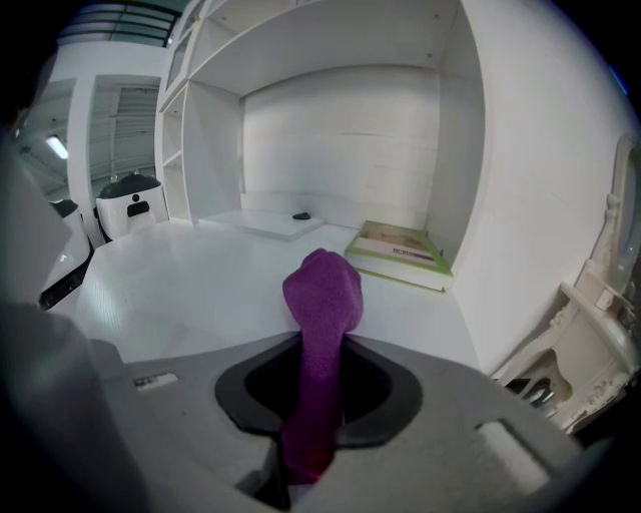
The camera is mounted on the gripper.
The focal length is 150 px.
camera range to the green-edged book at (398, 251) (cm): 22.5
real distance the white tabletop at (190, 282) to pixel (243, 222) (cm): 25.0
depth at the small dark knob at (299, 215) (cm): 44.1
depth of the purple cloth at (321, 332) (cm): 9.3
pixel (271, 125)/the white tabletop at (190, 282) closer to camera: white tabletop at (190, 282)
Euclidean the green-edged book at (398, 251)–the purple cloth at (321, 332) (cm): 18.7
